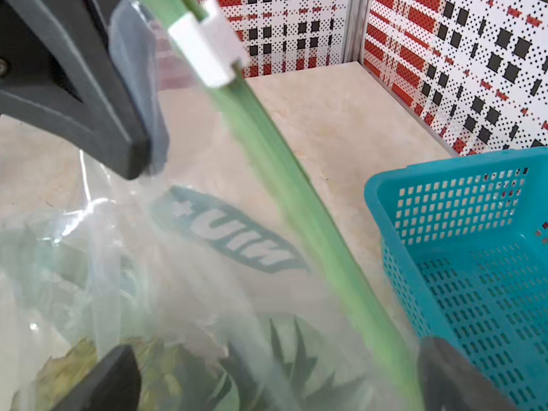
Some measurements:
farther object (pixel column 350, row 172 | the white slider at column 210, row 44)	pixel column 350, row 172
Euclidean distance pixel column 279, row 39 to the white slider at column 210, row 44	28.6 in
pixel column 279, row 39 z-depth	29.0 in
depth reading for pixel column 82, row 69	3.7 in
